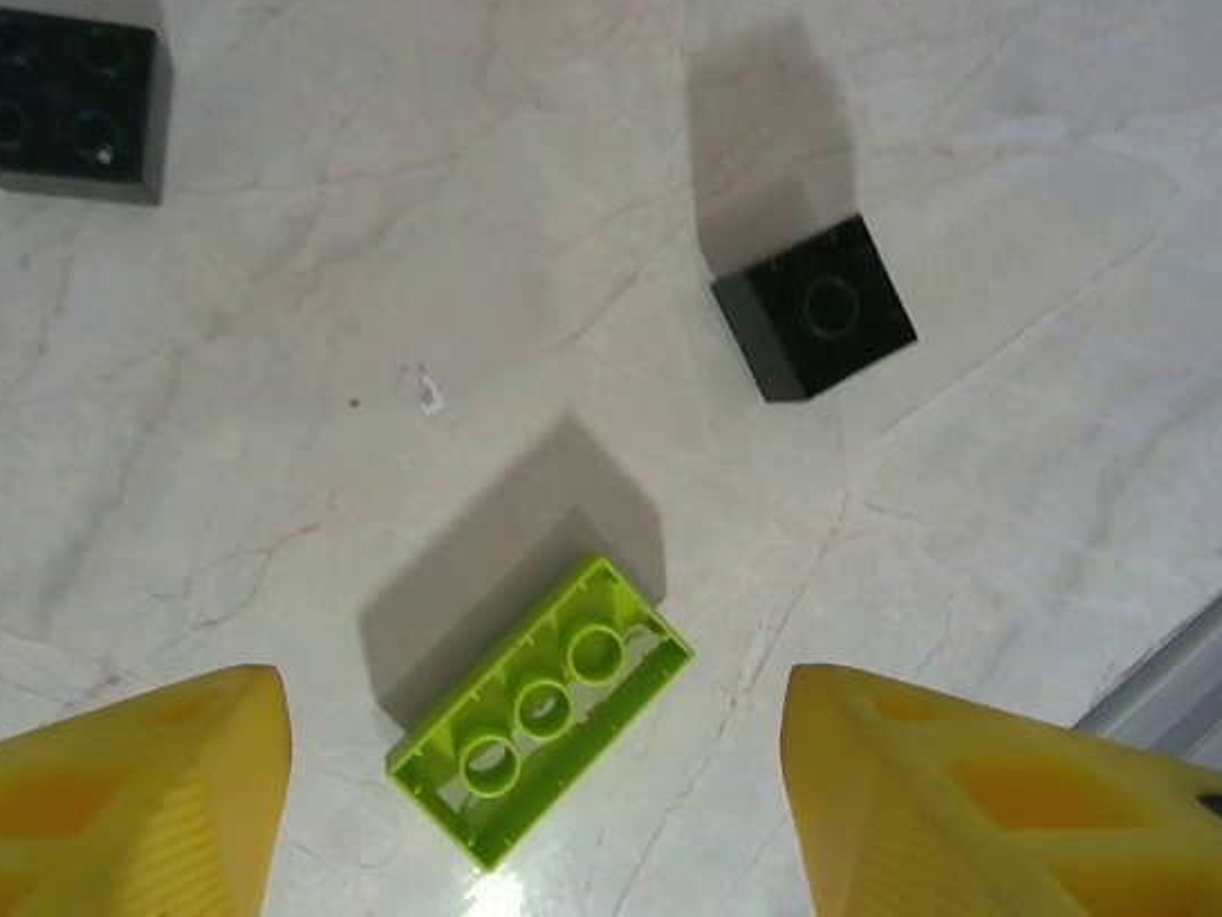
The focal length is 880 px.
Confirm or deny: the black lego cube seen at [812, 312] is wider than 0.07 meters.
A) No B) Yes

A) No

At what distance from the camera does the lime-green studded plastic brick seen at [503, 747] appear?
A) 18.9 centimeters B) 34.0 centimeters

A) 18.9 centimeters

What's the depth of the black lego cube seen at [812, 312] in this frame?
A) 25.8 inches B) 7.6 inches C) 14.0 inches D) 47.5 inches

B) 7.6 inches

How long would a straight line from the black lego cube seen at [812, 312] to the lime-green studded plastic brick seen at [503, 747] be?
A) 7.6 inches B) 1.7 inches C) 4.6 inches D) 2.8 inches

C) 4.6 inches

